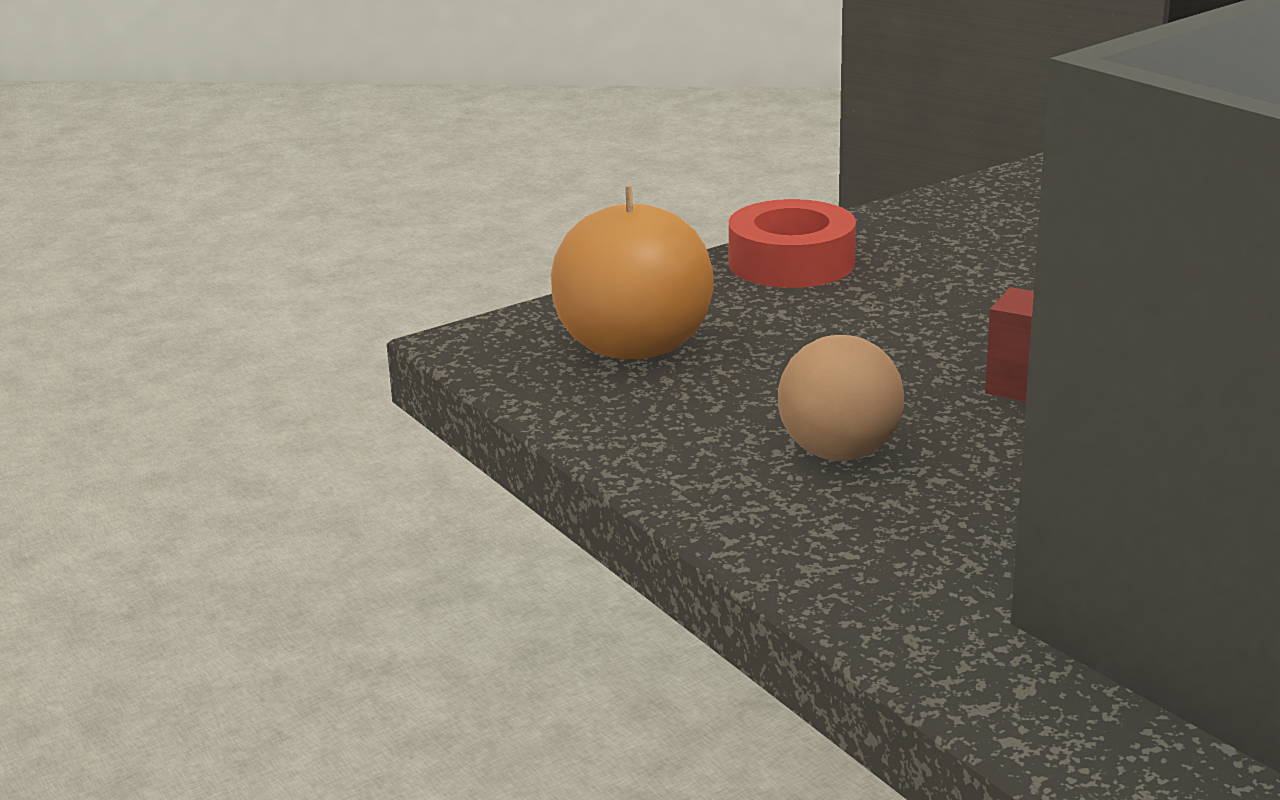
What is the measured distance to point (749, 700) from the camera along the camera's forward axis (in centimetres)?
196.5

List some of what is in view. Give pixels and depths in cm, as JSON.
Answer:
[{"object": "ball", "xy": [841, 397], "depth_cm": 61.4}]

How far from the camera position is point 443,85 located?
3976 millimetres

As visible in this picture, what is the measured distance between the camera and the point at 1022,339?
0.666 metres

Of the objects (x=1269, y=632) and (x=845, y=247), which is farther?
(x=845, y=247)

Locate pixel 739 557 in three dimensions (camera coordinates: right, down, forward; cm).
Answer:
(3.1, 4.9, 58.5)

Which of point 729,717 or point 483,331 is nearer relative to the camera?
point 483,331

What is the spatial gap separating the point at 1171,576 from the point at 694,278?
251 millimetres

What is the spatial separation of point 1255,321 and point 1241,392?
19 millimetres

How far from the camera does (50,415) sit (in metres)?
2.619

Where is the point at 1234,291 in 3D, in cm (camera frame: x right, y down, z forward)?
(14.3, -2.6, 44.8)

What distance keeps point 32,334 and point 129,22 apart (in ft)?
4.436

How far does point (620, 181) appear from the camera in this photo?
340.7 cm

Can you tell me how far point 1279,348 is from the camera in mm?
442

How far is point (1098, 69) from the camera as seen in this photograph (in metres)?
0.462

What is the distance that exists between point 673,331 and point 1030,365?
0.684ft

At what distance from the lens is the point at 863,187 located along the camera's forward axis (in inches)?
75.49

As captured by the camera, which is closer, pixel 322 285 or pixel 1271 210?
pixel 1271 210
